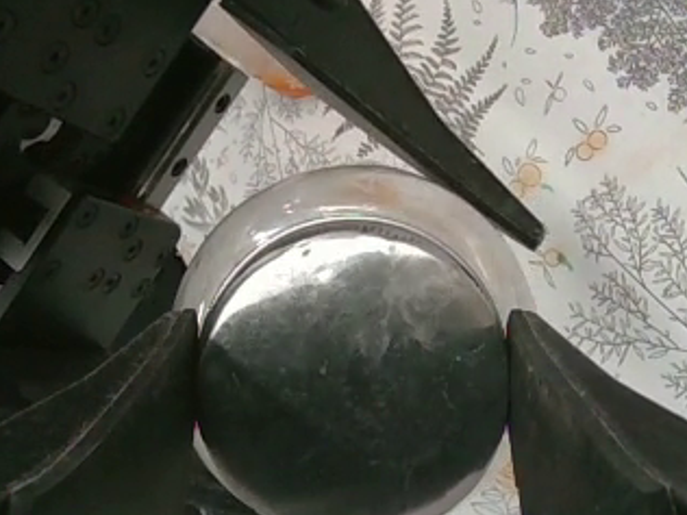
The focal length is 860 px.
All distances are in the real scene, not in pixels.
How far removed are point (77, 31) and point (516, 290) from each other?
0.093m

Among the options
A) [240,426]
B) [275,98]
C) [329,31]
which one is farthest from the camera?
[275,98]

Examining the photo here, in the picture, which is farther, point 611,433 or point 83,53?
point 83,53

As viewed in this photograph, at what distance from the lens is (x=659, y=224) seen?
37.0 centimetres

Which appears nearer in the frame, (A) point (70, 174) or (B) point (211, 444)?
(B) point (211, 444)

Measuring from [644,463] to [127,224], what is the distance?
5.98 inches

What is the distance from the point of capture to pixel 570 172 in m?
0.398

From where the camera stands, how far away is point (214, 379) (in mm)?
140

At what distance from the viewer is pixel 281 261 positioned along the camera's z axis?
0.456 feet

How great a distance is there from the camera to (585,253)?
38.8 centimetres

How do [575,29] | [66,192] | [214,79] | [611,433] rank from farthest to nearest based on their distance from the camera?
1. [575,29]
2. [214,79]
3. [66,192]
4. [611,433]

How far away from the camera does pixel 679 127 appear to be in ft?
1.216

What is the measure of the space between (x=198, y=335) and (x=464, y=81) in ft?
1.092

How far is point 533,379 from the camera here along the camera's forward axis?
121 millimetres

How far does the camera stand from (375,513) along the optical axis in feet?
0.462

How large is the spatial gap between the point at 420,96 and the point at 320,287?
0.058 metres

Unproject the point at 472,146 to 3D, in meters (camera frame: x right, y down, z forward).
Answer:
(0.066, -0.057, 0.432)

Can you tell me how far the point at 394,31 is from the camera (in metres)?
0.474

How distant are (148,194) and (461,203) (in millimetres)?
95

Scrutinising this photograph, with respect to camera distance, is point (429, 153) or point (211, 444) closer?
point (211, 444)

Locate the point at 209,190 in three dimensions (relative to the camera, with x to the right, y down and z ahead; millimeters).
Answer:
(-85, -43, 544)

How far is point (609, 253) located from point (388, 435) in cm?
26.9

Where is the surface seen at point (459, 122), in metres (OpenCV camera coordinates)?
(0.060, -0.070, 0.439)
